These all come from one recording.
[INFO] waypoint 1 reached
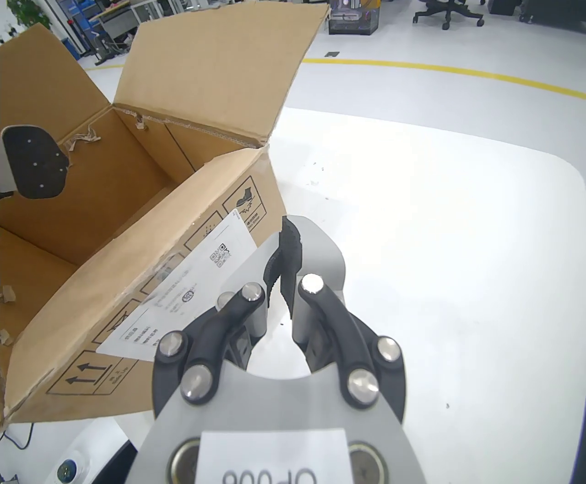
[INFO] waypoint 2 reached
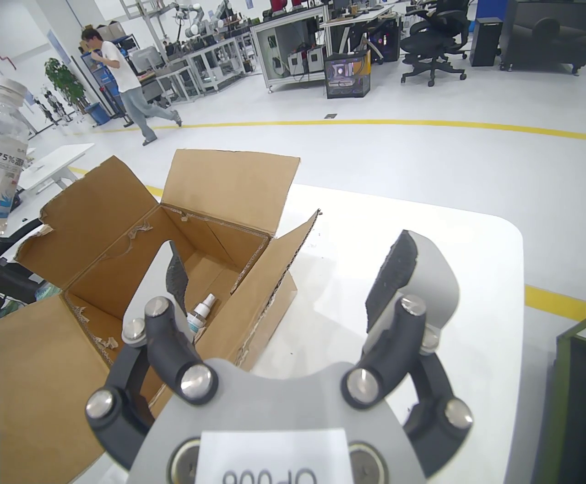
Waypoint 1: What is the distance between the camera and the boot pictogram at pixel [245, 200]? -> About 7.1 inches from the camera.
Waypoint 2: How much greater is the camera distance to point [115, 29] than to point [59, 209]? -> Looks like 154.3 inches.
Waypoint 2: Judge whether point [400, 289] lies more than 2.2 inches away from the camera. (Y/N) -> Y
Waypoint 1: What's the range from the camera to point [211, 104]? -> Close to 7.9 inches.
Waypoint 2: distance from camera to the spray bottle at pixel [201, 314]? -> 16.1 inches, roughly.
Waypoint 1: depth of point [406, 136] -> Approximately 14.5 inches.
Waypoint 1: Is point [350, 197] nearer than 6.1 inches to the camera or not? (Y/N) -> N
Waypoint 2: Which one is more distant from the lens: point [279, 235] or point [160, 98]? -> The farther one is point [160, 98].
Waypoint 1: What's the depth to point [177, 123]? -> Roughly 9.1 inches.
